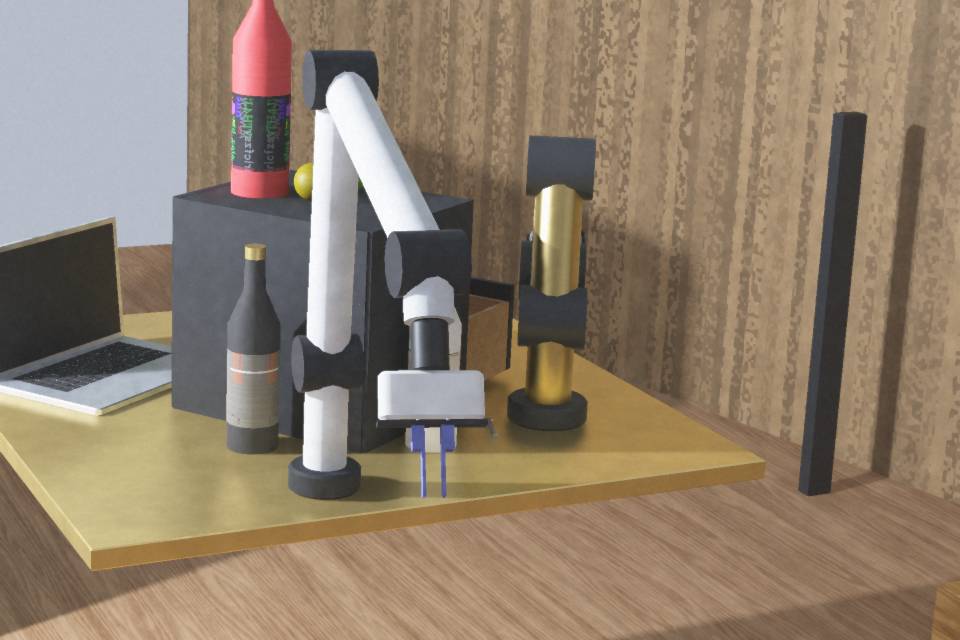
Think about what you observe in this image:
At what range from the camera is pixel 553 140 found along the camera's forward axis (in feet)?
10.105

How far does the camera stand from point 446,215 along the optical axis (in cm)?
303.0

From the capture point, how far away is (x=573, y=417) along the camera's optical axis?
3.084m

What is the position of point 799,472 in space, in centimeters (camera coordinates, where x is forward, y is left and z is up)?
(554.5, -88.0, -42.0)

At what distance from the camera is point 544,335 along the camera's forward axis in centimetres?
305.5

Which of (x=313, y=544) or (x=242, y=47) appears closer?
(x=242, y=47)

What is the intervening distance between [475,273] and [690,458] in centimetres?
386.2

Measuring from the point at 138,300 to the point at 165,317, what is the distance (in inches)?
134.20

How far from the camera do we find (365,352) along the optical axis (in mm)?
2904

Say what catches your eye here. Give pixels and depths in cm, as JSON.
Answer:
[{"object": "laptop", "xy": [73, 324], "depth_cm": 331.2}]

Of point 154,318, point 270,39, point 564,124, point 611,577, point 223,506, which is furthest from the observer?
point 564,124

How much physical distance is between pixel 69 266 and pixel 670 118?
3.020m

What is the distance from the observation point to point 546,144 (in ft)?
10.079

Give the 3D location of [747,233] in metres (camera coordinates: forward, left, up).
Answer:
(5.819, -0.773, 0.250)

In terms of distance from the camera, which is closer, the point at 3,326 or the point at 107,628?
the point at 3,326

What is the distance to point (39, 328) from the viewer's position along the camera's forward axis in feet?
10.631

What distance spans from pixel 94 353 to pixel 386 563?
5.291 ft

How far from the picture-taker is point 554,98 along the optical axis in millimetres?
6387
